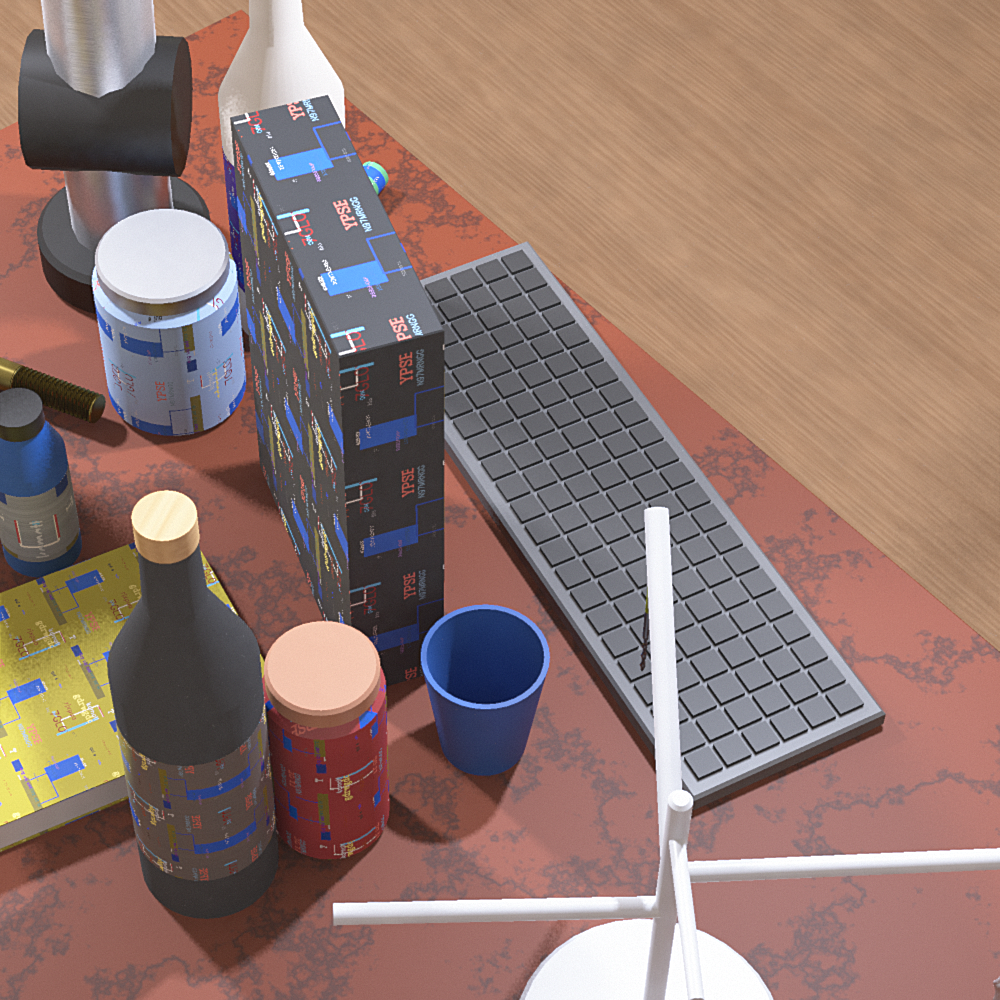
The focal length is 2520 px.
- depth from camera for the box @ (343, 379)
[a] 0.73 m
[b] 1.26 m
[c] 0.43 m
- b
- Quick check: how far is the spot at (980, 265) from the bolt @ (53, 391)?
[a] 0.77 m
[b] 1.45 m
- b
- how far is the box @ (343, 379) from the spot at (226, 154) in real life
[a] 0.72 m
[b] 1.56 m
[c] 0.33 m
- c
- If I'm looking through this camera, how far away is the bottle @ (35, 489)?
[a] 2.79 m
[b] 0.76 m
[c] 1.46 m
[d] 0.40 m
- c
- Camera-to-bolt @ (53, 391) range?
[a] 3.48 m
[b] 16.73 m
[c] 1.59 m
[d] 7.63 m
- c
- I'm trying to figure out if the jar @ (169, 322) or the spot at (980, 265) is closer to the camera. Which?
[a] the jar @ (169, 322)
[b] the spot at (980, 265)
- a
